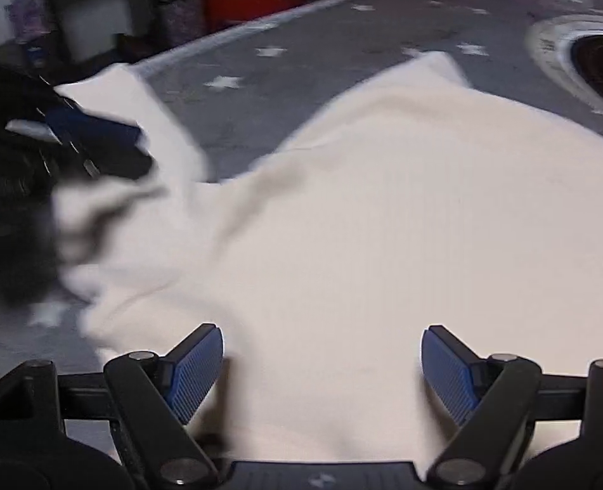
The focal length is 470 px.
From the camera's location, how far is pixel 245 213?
0.799ft

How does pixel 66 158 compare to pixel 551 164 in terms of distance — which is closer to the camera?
pixel 66 158

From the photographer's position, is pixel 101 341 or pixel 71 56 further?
pixel 71 56

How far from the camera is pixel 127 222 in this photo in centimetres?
24.8

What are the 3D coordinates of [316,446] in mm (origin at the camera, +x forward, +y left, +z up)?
(164, -5, -75)

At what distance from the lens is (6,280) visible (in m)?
0.230

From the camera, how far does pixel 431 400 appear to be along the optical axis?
0.171 m

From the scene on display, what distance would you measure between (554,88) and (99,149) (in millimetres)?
342

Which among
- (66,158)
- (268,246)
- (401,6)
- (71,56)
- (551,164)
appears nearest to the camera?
(66,158)

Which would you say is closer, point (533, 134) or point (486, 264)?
point (486, 264)

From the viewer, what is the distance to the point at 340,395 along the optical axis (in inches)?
6.94

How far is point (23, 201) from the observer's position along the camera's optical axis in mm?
176

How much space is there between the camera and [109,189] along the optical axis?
10.23 inches

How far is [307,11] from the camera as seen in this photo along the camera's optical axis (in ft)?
1.498

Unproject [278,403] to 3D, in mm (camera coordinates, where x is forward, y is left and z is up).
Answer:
(177, 9, -62)

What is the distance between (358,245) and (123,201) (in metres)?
0.136

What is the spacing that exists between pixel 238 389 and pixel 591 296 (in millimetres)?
167

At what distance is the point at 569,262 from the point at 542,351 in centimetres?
5.7

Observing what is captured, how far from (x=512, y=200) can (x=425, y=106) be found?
9.8 centimetres

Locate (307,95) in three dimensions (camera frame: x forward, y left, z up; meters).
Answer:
(0.333, -0.004, 0.109)

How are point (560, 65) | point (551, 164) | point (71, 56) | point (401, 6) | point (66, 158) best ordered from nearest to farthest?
point (66, 158), point (551, 164), point (560, 65), point (401, 6), point (71, 56)

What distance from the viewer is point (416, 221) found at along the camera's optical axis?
234mm

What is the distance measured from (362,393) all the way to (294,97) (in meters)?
0.229
